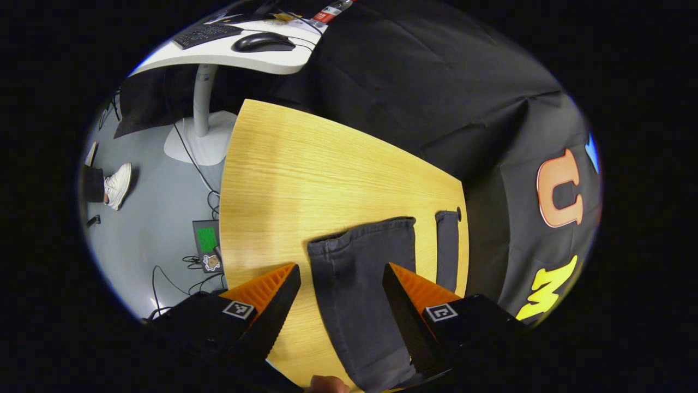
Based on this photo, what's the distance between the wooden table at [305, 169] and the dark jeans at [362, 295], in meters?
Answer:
0.164m
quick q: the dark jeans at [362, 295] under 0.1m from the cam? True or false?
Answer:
false
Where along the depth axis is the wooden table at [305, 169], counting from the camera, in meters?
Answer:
0.165m
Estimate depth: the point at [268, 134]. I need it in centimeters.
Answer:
14.2cm
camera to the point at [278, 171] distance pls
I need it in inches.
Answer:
5.7in
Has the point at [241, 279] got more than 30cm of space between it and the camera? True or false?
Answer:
false
